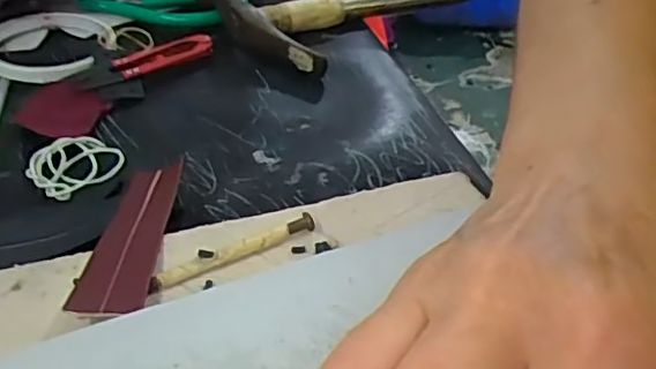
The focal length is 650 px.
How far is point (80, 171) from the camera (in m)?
0.337
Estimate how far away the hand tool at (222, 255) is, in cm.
25.6
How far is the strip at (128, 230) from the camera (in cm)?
28.7
